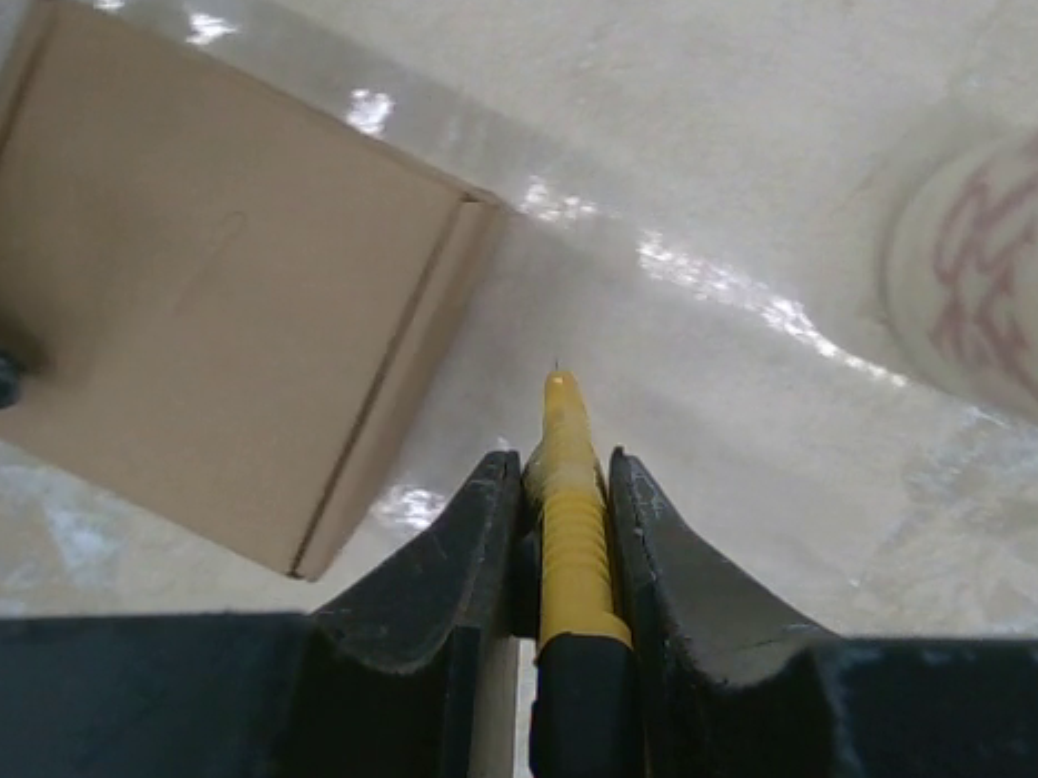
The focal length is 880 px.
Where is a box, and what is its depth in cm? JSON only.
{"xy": [227, 281], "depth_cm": 20.1}
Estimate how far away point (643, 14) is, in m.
0.25
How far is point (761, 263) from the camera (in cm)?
25.9
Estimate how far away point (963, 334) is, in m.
0.20
